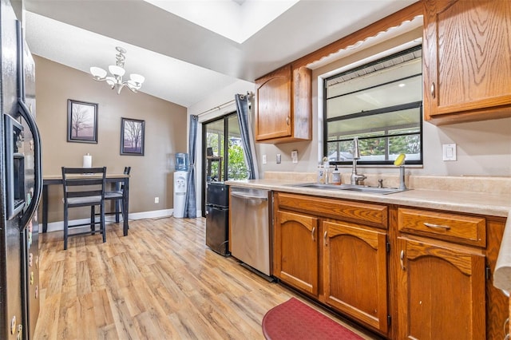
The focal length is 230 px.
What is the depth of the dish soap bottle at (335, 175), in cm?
217.6
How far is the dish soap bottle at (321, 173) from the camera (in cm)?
233.6
